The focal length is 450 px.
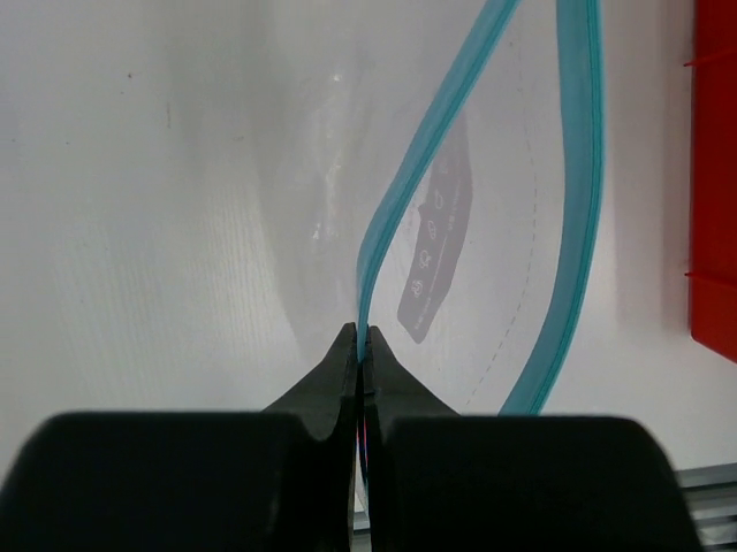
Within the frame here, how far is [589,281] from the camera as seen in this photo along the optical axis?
33.3 centimetres

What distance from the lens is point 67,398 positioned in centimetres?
32.4

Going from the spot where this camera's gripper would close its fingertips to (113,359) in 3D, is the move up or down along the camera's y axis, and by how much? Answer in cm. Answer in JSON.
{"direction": "down", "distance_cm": 3.8}

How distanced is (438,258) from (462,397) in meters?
0.113

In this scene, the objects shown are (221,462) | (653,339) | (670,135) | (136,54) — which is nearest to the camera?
(221,462)

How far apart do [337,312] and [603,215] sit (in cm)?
20.5

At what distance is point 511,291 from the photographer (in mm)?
331

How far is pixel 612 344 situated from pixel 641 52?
20.9cm

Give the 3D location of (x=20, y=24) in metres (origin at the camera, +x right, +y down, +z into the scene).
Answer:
(-0.210, -0.153, 0.267)

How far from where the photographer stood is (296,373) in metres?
0.333

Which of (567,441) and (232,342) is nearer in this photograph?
(567,441)

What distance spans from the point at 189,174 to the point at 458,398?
0.834 ft

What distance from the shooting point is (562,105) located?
302mm

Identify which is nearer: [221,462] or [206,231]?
[221,462]

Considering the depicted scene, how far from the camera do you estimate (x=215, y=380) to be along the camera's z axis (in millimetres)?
330

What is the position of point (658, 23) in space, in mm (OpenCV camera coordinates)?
(191, -170, 295)

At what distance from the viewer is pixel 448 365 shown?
0.341 m

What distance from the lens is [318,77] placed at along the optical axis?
0.940 ft

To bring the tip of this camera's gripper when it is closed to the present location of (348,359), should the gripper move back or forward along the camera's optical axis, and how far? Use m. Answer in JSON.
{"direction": "back", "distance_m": 0.039}

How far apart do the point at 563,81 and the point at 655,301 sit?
0.180 meters

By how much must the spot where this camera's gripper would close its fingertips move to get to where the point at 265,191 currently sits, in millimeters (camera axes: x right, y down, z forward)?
(-68, -79, 151)

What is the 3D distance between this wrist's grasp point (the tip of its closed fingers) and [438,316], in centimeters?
18.9

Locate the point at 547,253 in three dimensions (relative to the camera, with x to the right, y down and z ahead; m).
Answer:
(0.129, -0.019, 0.326)

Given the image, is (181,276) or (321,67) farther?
(181,276)

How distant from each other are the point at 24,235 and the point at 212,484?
13.64 inches

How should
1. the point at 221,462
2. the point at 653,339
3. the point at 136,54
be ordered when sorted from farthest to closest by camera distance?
1. the point at 653,339
2. the point at 136,54
3. the point at 221,462

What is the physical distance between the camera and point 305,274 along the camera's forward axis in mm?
316
